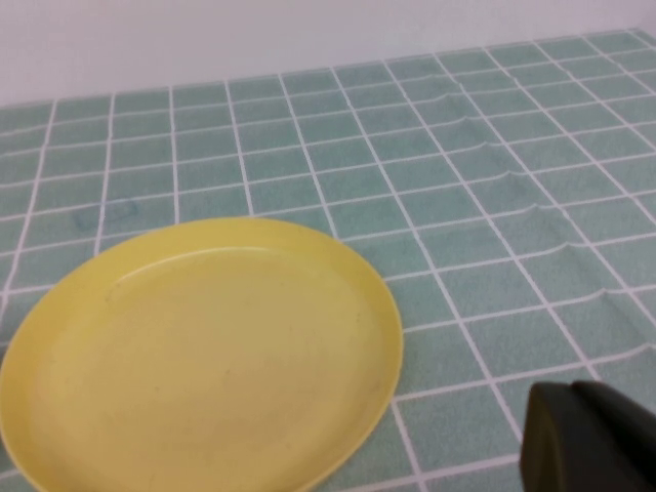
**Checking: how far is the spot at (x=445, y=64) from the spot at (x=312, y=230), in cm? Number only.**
31.6

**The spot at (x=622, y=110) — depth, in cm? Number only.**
53.9

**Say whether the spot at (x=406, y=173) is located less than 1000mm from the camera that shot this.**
yes

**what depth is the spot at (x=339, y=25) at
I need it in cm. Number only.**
60.6

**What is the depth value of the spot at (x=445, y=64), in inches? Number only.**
24.2

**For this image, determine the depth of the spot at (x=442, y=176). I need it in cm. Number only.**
47.0

